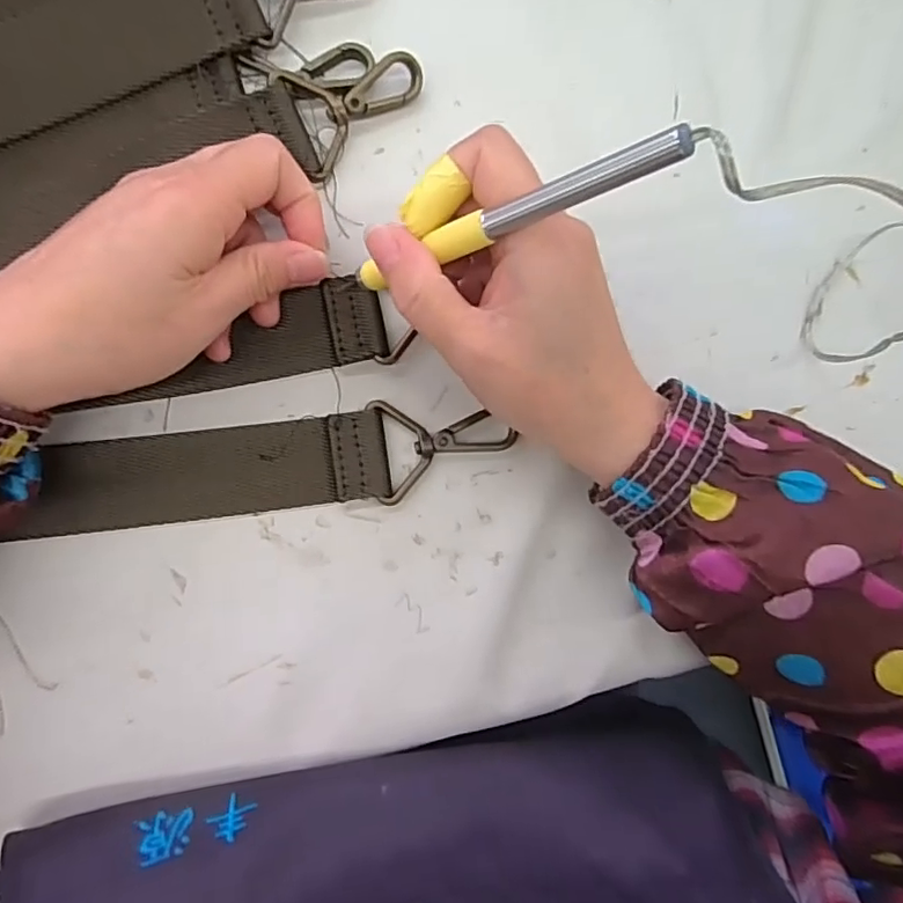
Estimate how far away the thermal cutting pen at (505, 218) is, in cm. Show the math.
Edge pixels: (359, 280), (693, 140)
Real size across the view ≈ 11.5 cm
Size in the image = √((693 − 359)² + (280 − 140)²) = 362 px
Focal length ≈ 640 px
Depth = focal length × real size / size in the image = 640 × 11.5 / 362 = 20.3 cm
